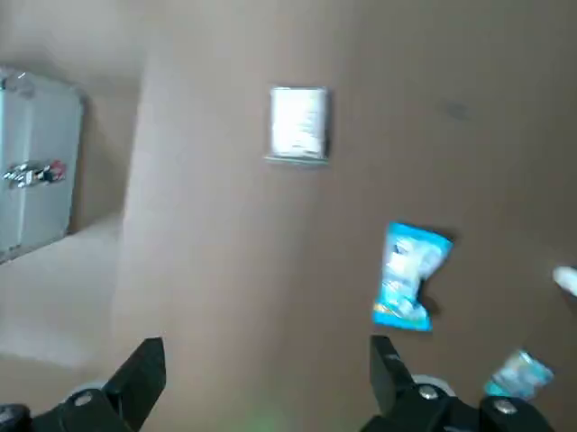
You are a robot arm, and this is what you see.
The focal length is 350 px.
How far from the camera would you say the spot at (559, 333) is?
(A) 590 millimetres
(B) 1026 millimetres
A

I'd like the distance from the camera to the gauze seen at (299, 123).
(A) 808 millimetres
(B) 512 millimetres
B

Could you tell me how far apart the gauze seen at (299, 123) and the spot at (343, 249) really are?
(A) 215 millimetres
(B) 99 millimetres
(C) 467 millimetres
A

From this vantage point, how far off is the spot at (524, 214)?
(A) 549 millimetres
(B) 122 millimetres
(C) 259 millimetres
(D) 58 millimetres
A

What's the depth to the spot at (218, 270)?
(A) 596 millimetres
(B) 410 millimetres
A

